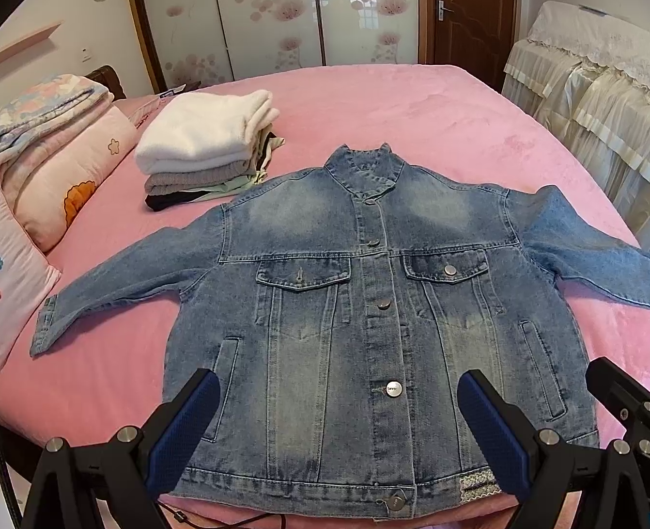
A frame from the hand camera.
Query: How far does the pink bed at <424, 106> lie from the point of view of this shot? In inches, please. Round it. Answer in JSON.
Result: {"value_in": 32}
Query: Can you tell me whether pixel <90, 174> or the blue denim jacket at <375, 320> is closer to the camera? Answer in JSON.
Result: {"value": "blue denim jacket at <375, 320>"}
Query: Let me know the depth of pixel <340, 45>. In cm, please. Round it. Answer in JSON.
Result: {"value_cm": 171}
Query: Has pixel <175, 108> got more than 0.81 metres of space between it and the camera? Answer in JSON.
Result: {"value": false}
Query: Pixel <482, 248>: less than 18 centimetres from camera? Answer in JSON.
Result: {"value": false}
